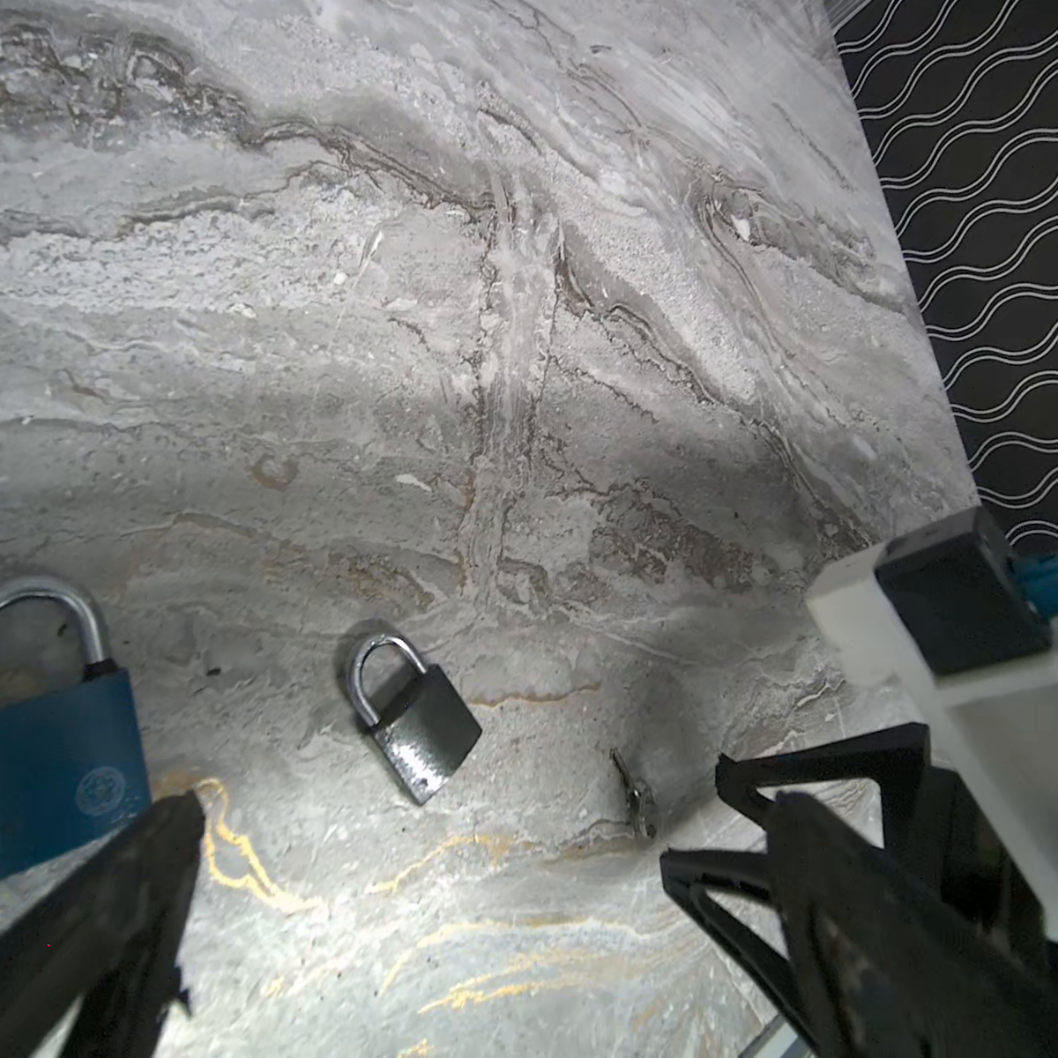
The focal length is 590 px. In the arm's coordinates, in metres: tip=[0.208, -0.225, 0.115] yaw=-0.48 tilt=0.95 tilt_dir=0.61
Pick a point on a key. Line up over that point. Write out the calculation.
Key: pixel (631, 796)
Where the gripper would land: (288, 781)
Offset right in the image ≈ 0.144 m
Offset up in the image ≈ -0.014 m
Image right, in the arm's axes = (cos(yaw), sin(yaw)) = (cos(-0.48), sin(-0.48)) = (0.887, -0.462)
Image up, in the arm's axes = (-sin(yaw), cos(yaw)) = (0.462, 0.887)
Move = offset right · image right + offset up · image up = 0.144 · (0.887, -0.462) + (-0.014) · (0.462, 0.887) = (0.121, -0.079) m
Goal = tip + move = (0.208, -0.225) + (0.121, -0.079) = (0.329, -0.304) m
Distance to move = √(0.121² + (-0.079)²) = 0.145 m
Already lined up (within 0.02 m)? 0.145 ≥ 0.02, so no
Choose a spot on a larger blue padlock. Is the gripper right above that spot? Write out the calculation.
Larger blue padlock: pixel (40, 741)
Where the gripper would land: (288, 781)
Offset right in the image ≈ -0.062 m
Offset up in the image ≈ 0.012 m
Image right, in the arm's axes = (cos(yaw), sin(yaw)) = (cos(-0.48), sin(-0.48)) = (0.887, -0.462)
Image up, in the arm's axes = (-sin(yaw), cos(yaw)) = (0.462, 0.887)
Move = offset right · image right + offset up · image up = -0.062 · (0.887, -0.462) + 0.012 · (0.462, 0.887) = (-0.049, 0.039) m
Goal = tip + move = (0.208, -0.225) + (-0.049, 0.039) = (0.159, -0.186) m
Distance to move = √((-0.049)² + 0.039²) = 0.063 m
Lined up (within 0.02 m)? 0.063 ≥ 0.02, so no
